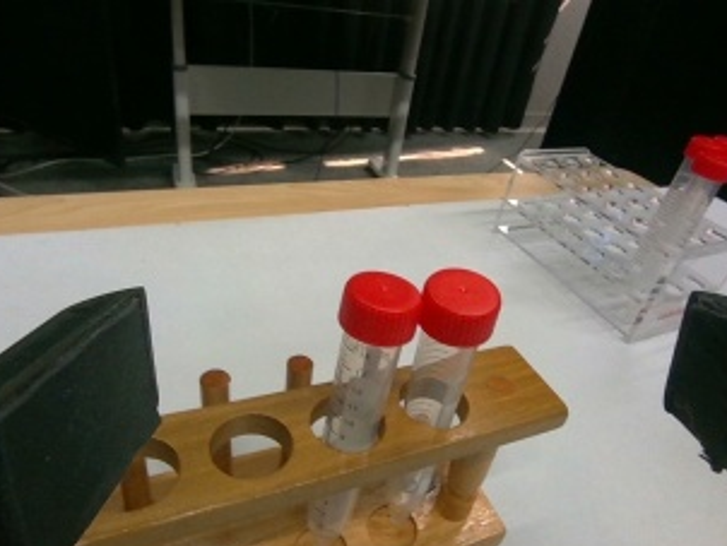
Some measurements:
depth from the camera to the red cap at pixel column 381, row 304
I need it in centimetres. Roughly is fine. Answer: I'd say 13 centimetres.
